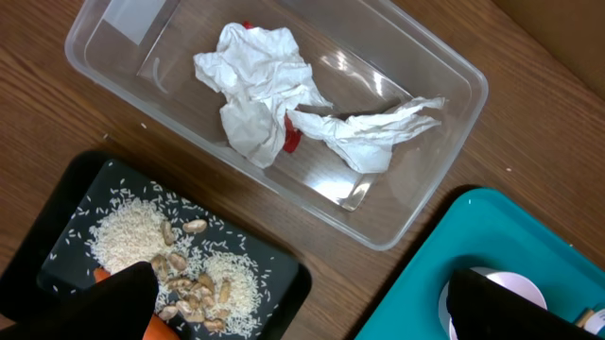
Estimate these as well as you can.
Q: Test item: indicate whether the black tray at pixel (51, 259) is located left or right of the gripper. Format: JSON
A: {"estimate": "left"}
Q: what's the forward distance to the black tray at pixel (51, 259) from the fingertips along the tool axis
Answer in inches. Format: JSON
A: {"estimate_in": 7.1}
